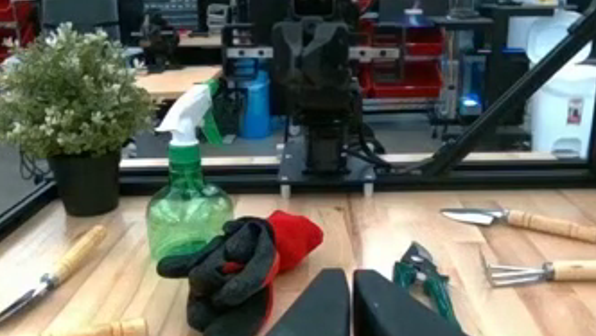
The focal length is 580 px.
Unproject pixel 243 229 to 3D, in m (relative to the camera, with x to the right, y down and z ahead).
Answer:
(-0.048, 0.053, 0.504)

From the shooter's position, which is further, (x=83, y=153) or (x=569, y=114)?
(x=569, y=114)

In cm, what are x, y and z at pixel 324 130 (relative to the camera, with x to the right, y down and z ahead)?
(3.3, -4.7, 74.9)

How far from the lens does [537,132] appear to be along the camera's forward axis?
3833 mm

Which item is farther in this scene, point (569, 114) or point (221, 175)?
point (569, 114)

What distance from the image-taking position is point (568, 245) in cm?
58.5

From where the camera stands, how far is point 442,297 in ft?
1.526

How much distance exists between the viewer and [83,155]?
655 millimetres

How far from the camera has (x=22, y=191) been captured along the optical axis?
3.443 metres

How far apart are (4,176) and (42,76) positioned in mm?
3529

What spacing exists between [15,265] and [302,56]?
0.354 m

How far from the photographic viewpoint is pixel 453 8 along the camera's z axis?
13.261ft

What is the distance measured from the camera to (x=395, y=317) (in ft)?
0.268

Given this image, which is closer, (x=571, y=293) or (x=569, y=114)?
(x=571, y=293)

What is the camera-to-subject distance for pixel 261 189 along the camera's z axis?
30.30 inches

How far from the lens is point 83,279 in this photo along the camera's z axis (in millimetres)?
543

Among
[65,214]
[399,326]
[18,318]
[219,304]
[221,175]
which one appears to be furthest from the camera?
[221,175]

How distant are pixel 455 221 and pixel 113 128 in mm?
398

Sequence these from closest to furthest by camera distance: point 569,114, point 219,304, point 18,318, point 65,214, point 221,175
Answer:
point 219,304 → point 18,318 → point 65,214 → point 221,175 → point 569,114

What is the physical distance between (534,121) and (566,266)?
3.624 meters

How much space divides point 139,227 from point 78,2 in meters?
3.295

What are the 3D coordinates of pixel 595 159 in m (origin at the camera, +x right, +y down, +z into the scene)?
(0.384, -0.011, 0.749)

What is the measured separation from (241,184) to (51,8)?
10.775 ft
